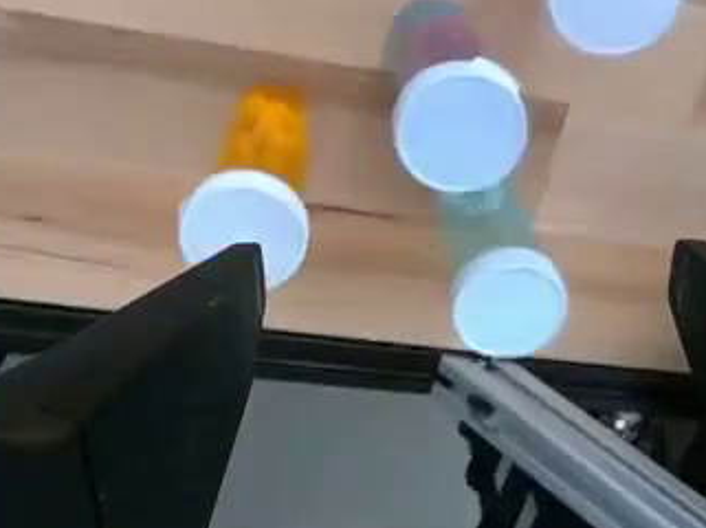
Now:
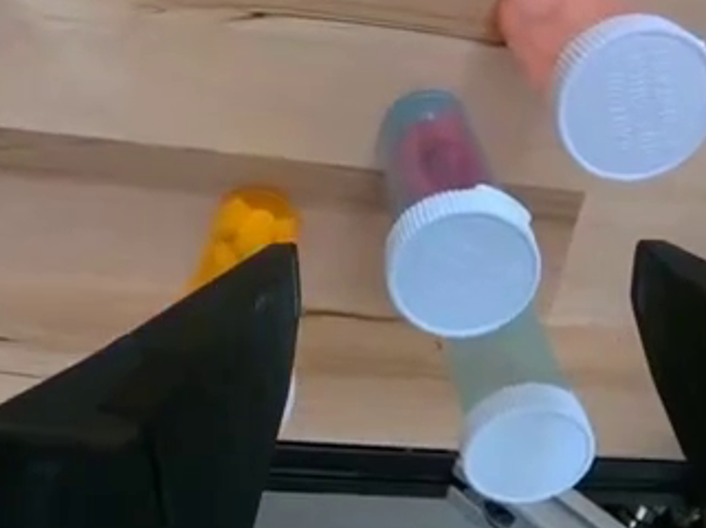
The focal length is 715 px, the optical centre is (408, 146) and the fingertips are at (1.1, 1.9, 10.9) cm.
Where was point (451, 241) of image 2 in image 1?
[451, 96]
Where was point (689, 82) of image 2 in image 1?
out of view
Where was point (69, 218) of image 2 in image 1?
[103, 105]
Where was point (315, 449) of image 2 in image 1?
[312, 341]
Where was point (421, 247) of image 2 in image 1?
[426, 103]
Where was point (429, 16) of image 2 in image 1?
out of view
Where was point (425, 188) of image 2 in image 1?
[428, 63]
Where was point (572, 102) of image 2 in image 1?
out of view
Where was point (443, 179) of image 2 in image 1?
[444, 56]
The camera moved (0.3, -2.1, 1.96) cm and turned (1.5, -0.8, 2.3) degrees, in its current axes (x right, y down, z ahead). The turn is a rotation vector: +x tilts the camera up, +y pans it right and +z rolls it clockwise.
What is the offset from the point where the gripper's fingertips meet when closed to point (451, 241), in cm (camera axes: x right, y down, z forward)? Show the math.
Same point in image 1: (451, 96)
Lens distortion: small
Without the rotation = (451, 96) rotated by (-1.5, 0.8, -2.3) degrees = (459, 113)
Parallax in y = 113 - 241 = -128 px
Pixels from centre = 113 - 146 = -33 px
Depth = (focal length * move down - pixels from centre * move ahead) / parallax = (715 * (-2.1) - (-33) * 1.96) / (-128) = (-1501.5 - (-64.68)) / (-128) = -1436.82 / (-128) = 11.2 cm
Right of the camera = (x - centre x) * depth / focal length = (451 - 408) * 11.2 / 715 = 0.7 cm
Down from the camera = (y - centre y) * depth / focal length = (241 - 146) * 11.2 / 715 = 1.5 cm
From the fingertips = (right, down, depth) - fingertips = (0.7, 1.5, 11.2) - (1.1, 1.9, 10.9) = (-0.4, -0.4, 0.3) cm
Is that point where the fingertips would close? yes
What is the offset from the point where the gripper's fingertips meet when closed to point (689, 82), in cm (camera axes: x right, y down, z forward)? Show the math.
Same point in image 1: out of view, so can't triangulate
Estimated depth ≈ 10.9 cm
Right of the camera = (x - centre x) * depth / focal length = (689 - 408) * 10.9 / 715 = 4.3 cm
Down from the camera = (y - centre y) * depth / focal length = (82 - 146) * 10.9 / 715 = -1.0 cm
From the fingertips = (right, down, depth) - fingertips = (4.3, -1.0, 10.9) - (1.1, 1.9, 10.9) = (3.2, -2.9, 0.0) cm
Is that point where the fingertips would close? no
